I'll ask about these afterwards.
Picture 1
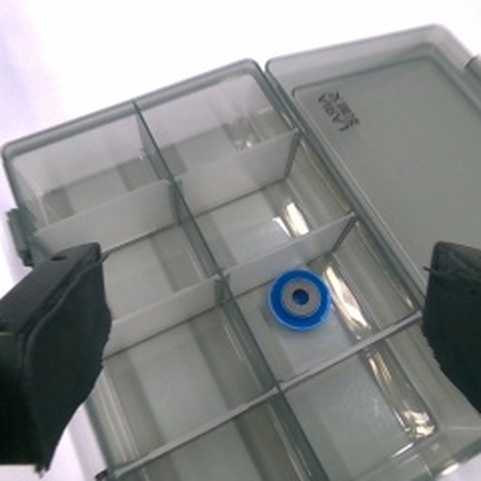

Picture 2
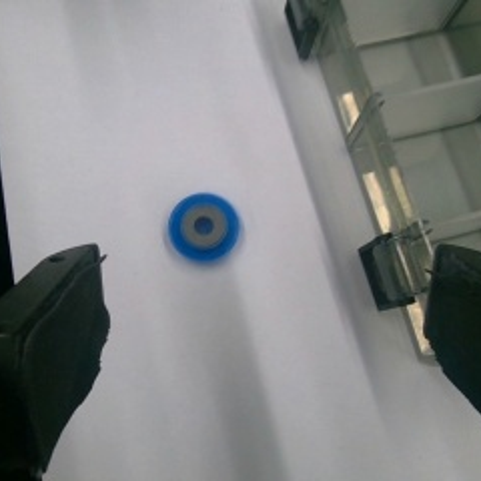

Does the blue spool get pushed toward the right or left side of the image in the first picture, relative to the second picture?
right
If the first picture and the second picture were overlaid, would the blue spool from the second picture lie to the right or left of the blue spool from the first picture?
left
